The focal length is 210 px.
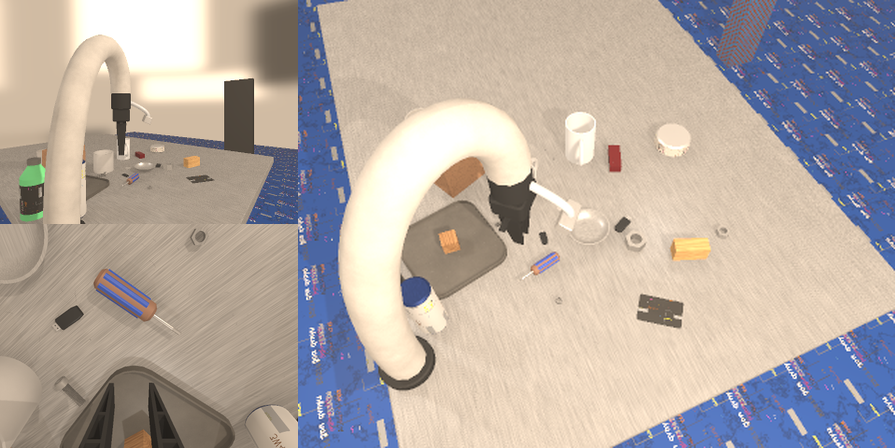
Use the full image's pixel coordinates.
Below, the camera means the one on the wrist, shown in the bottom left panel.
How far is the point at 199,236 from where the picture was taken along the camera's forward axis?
190 millimetres

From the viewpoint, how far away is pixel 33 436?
28.0 centimetres

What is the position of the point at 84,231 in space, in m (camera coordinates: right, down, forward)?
(-0.056, -0.092, 0.184)

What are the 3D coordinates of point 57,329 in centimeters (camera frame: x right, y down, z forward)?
(-9.5, -0.7, 21.5)

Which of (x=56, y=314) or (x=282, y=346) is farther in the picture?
(x=282, y=346)

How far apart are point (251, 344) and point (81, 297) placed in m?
0.183

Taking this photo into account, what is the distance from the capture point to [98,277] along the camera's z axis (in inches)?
7.11

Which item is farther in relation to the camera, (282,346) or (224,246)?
(282,346)

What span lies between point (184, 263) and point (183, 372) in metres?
0.117

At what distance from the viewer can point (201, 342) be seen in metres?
0.231

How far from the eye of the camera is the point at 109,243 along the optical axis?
0.189m

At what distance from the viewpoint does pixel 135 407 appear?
0.259 metres

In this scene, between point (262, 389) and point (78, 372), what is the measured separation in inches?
8.44

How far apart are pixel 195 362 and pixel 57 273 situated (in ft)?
0.554

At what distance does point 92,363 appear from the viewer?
237mm

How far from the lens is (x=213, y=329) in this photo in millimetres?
225

